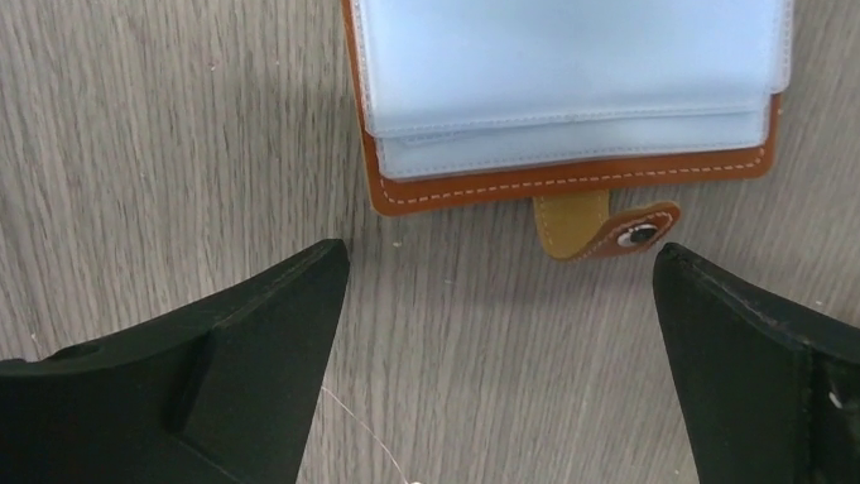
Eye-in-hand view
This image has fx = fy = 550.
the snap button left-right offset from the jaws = right 3.5 cm
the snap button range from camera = 13.0 cm
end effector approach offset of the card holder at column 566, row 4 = 2.6 cm
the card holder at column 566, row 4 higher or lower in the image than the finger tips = higher
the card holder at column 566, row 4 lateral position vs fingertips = right 1.6 cm
